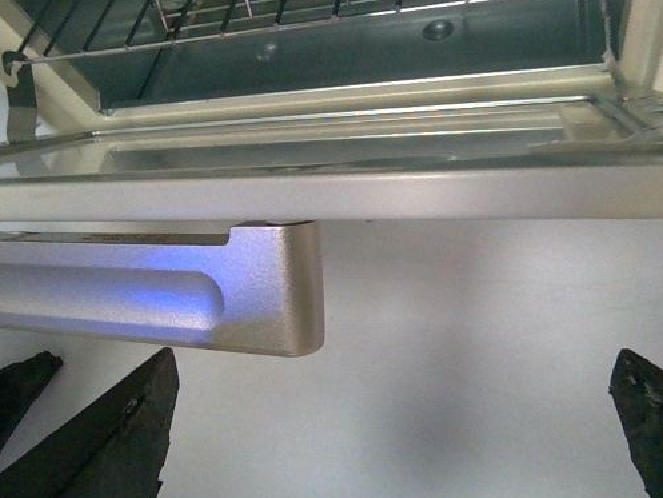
Q: Which one is deeper in the image, point x=399, y=98 or the long bar handle at x=114, y=291? Tell me briefly.
A: It would be point x=399, y=98.
Q: Which one is deeper in the image, point x=654, y=26 or point x=414, y=90? Tell me briefly.
A: It would be point x=414, y=90.
Q: Which one is deeper in the image, point x=475, y=130 or point x=235, y=294? Tell me briefly.
A: It would be point x=475, y=130.
Q: what is distance of point x=368, y=277 to the camera
No need to be exact. Tell me briefly.
A: Roughly 25cm.
Q: What depth would a depth sensor at the camera report for point x=316, y=457? No need to be exact. Tell me briefly.
A: The camera is 21cm from point x=316, y=457.
